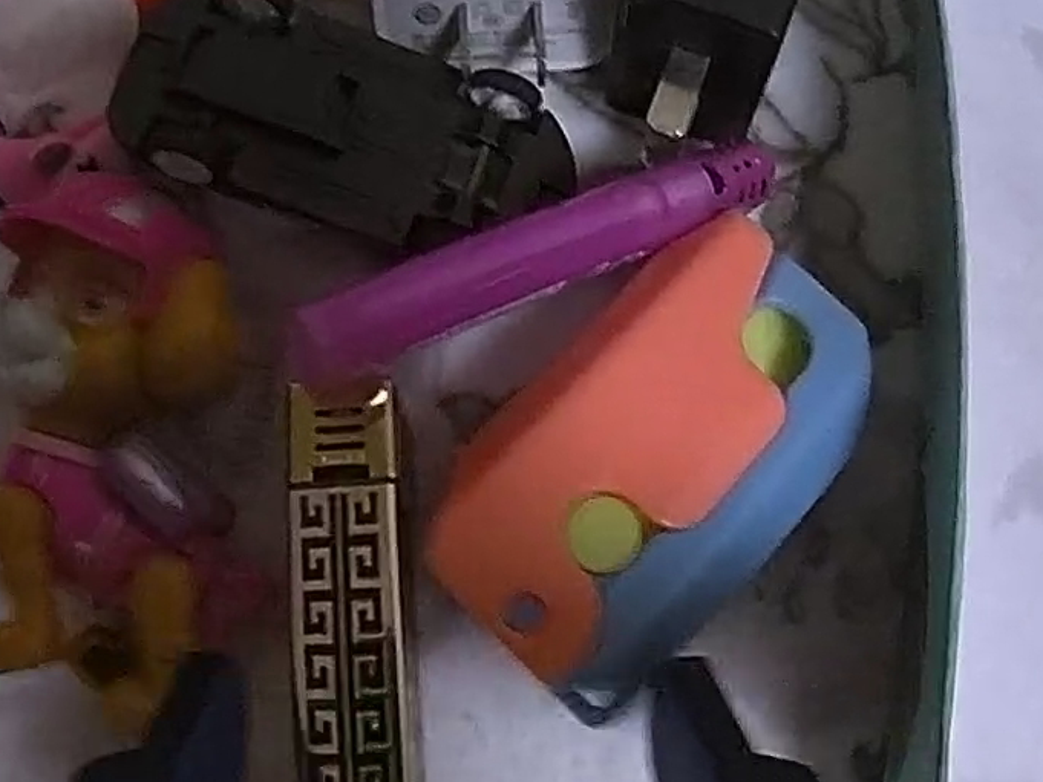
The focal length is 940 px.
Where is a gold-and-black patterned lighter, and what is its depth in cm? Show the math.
Position in the image: (354, 649)
Edges: (291, 669), (409, 663)
Size in pixels = √((409 - 291)² + (669 - 663)²) = 118 px
Actual size ≈ 1.6 cm
Depth = focal length · actual size / size in pixels = 940 · 1.6 / 118 = 12.7 cm
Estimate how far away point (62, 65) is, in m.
0.132
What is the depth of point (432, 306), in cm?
12.0
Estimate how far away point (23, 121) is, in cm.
16.0
